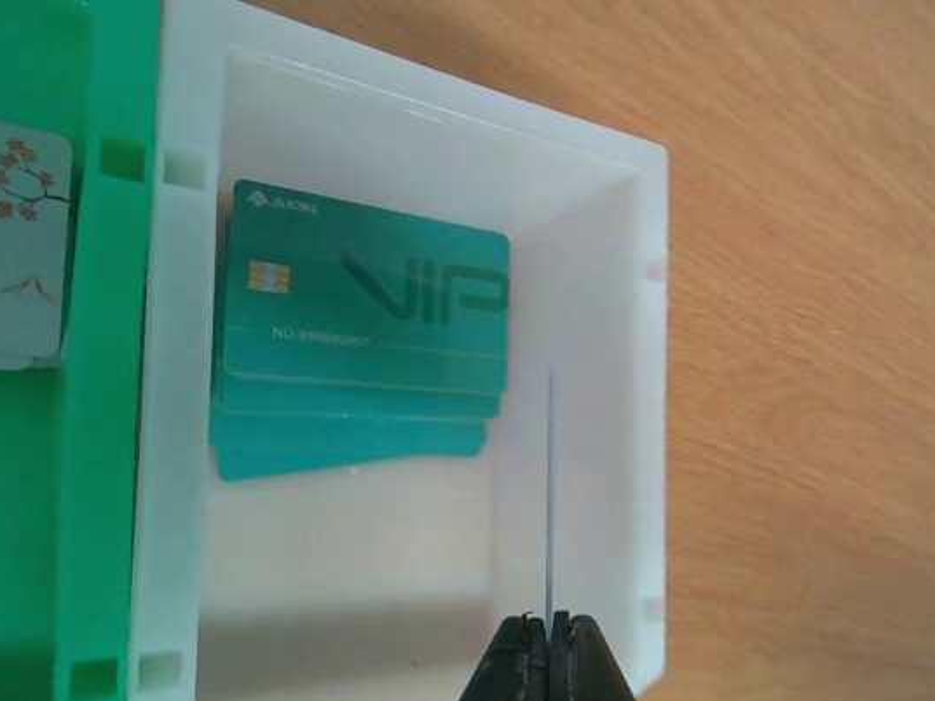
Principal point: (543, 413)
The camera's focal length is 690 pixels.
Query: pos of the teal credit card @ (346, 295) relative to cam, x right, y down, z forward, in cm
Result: (-5.7, -3.4, 19.8)
